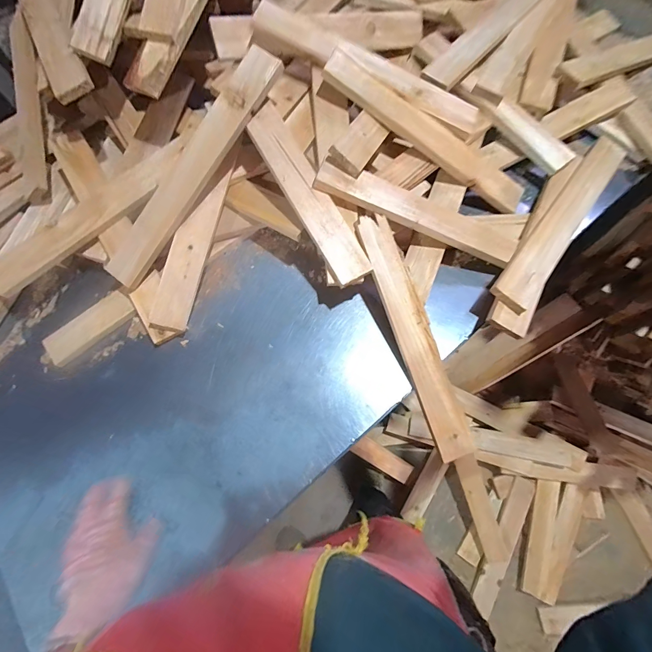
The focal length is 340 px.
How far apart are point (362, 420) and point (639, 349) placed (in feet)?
3.326

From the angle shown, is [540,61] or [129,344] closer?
[129,344]

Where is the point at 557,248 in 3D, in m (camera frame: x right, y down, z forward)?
(0.448, -0.149, 0.650)

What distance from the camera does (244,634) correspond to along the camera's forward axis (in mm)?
236

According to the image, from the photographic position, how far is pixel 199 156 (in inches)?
24.88

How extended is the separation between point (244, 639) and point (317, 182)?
620mm

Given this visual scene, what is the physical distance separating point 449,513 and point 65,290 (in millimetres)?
1367

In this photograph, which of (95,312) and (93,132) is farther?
(93,132)

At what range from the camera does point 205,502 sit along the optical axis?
0.582 metres

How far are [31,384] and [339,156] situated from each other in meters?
0.761

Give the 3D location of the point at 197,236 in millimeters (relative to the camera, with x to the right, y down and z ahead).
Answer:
(-256, -177, 669)

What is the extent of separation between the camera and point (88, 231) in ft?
2.252

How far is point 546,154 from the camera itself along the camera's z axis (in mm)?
746

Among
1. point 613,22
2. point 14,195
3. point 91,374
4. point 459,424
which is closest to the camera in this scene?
point 459,424

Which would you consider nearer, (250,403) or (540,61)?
(250,403)

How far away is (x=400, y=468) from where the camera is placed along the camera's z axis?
124.2 centimetres

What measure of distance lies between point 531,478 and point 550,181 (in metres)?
0.999

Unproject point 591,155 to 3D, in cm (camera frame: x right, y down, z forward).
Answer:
(60.7, -38.9, 76.8)

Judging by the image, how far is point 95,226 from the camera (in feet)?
2.267

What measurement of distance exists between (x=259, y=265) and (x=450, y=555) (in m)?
1.194

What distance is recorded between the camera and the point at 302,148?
2.210 ft

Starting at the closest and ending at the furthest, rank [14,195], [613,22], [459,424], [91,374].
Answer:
[459,424]
[91,374]
[14,195]
[613,22]

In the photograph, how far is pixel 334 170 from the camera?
625mm
